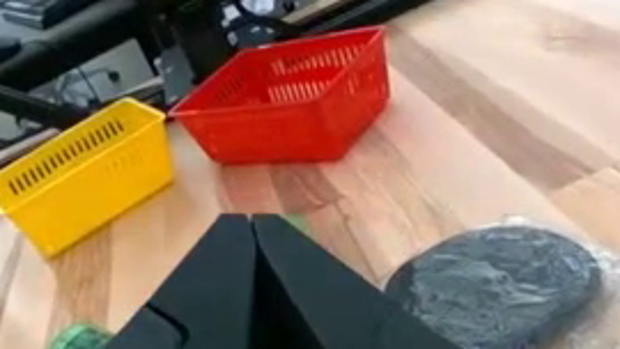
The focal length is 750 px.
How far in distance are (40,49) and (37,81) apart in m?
0.047

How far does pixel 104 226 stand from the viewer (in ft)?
1.963

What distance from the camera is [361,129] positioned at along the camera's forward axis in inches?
22.33

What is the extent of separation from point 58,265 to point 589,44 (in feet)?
1.395

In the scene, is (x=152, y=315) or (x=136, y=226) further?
(x=136, y=226)

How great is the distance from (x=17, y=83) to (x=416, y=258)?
791 millimetres

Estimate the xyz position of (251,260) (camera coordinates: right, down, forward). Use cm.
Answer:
(-0.7, 1.0, 8.8)

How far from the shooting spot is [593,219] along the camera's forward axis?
0.402 metres

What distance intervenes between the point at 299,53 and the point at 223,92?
7.4 centimetres

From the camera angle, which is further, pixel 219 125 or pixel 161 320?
pixel 219 125

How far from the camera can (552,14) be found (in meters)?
0.631

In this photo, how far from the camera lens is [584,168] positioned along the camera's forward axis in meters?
0.439

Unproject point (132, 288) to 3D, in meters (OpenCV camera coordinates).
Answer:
(-0.122, 0.077, 0.500)

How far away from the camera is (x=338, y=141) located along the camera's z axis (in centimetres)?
54.2

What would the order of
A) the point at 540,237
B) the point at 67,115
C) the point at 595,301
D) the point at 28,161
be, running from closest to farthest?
the point at 595,301
the point at 540,237
the point at 28,161
the point at 67,115

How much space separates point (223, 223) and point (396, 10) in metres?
0.704

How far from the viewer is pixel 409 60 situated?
65.7 cm

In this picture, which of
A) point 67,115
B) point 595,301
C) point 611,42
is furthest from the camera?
point 67,115

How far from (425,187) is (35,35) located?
2.595 ft

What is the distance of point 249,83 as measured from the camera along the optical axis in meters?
0.658

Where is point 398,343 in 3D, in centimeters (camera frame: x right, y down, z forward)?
(0.7, 1.5, 7.0)

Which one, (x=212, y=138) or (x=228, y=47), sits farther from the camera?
(x=228, y=47)

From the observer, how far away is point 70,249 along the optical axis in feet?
1.920
